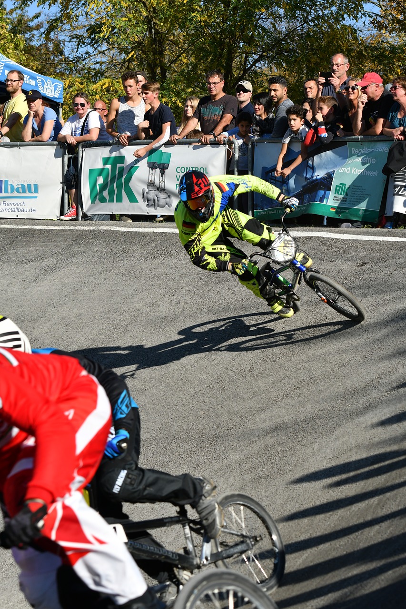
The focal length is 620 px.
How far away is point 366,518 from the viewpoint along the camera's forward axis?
14.1ft

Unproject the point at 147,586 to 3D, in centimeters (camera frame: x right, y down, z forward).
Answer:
(-25, 128, 279)

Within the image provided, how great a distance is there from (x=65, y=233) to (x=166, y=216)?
6.49ft

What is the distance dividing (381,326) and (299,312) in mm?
1215

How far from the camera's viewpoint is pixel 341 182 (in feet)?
33.1

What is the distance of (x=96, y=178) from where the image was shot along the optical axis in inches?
474

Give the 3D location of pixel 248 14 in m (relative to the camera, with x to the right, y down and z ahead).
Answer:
(1.25, -7.98, 17.03)

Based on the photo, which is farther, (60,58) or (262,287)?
(60,58)

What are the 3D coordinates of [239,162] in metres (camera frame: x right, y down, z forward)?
(0.65, -2.52, 10.91)

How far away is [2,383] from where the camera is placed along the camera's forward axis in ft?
8.34

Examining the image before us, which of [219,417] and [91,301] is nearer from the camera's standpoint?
[219,417]

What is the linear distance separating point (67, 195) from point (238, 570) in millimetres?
9845

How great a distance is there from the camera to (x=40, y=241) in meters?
11.8

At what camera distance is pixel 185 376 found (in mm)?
7242

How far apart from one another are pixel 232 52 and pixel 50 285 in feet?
36.5

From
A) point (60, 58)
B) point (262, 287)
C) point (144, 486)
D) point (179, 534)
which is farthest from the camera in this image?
point (60, 58)

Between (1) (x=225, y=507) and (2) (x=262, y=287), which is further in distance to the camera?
(2) (x=262, y=287)

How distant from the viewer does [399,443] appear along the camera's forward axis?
5.13 m

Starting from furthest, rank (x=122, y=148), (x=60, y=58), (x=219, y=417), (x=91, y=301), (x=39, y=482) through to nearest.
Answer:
(x=60, y=58), (x=122, y=148), (x=91, y=301), (x=219, y=417), (x=39, y=482)

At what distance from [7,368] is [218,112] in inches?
368

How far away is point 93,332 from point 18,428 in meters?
5.95

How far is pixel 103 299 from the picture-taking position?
945cm

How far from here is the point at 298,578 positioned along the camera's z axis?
3965mm
